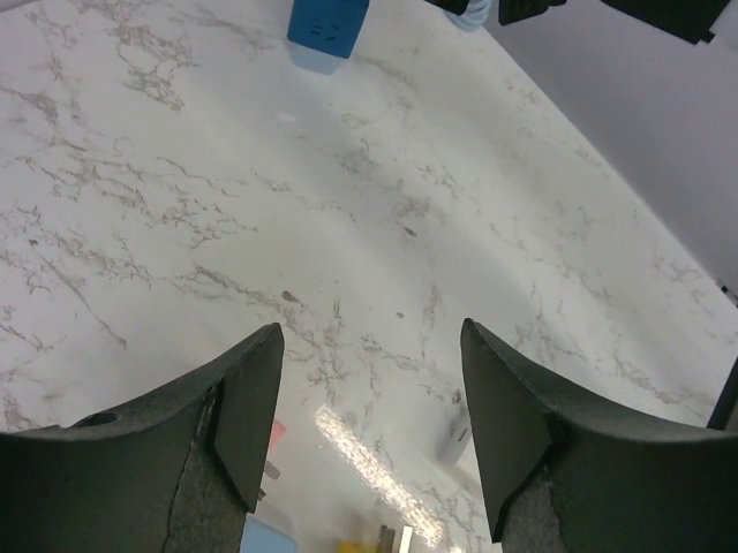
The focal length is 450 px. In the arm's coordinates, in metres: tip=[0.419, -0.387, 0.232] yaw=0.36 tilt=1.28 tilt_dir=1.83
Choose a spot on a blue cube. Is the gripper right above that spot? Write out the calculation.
Blue cube: at (324, 25)
Spot straight below the gripper: (286, 404)
Gap right in the picture ~ 0.002 m
Gap up in the picture ~ 0.308 m
Picture right, in the arm's axes = (cos(yaw), sin(yaw)) = (cos(0.36), sin(0.36)) = (0.936, 0.352)
Picture up, in the arm's axes = (-sin(yaw), cos(yaw)) = (-0.352, 0.936)
Move = gap right * picture right + gap up * picture up = 0.002 * (0.936, 0.352) + 0.308 * (-0.352, 0.936) = (-0.107, 0.289) m
Goal = tip + move = (0.419, -0.387) + (-0.107, 0.289) = (0.312, -0.098) m
Distance to move = sqrt((-0.107)**2 + 0.289**2) = 0.308 m
Lined up (within 0.02 m)? 0.308 >= 0.02, so no
